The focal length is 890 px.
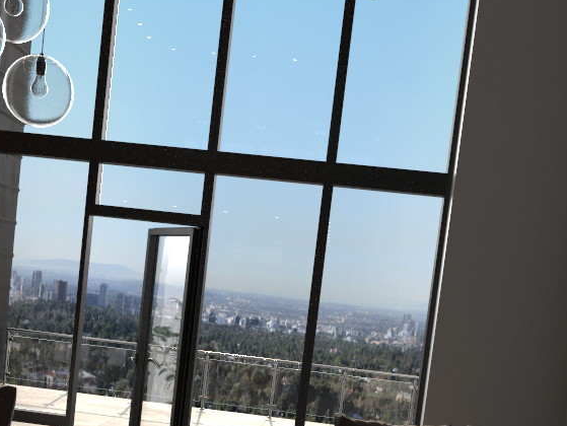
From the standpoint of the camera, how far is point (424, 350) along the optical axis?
6338mm

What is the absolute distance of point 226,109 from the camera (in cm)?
669

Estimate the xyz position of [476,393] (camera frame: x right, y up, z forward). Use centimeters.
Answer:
(134, -124, 613)

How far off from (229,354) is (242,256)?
732 millimetres

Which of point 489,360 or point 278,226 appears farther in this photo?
point 278,226

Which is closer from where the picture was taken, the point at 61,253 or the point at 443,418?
the point at 443,418

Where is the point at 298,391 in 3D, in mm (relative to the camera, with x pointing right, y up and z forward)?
(115, -1281, 6355)

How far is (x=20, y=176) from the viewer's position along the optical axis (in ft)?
22.0

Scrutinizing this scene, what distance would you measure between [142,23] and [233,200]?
4.74ft

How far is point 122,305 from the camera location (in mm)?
24143

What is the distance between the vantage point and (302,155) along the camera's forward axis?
6627 millimetres

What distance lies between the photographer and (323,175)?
6.50 meters

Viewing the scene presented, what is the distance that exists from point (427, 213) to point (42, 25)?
4126mm

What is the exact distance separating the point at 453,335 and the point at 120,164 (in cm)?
271

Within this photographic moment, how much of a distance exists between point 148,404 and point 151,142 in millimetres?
2052

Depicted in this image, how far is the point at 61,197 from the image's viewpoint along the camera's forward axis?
669 cm

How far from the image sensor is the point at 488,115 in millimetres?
6319

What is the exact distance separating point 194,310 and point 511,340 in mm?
2273

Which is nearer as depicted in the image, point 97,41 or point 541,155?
point 541,155

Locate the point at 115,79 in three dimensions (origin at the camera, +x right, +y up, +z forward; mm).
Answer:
(-1242, 965, 6749)

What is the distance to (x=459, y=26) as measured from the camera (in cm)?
666
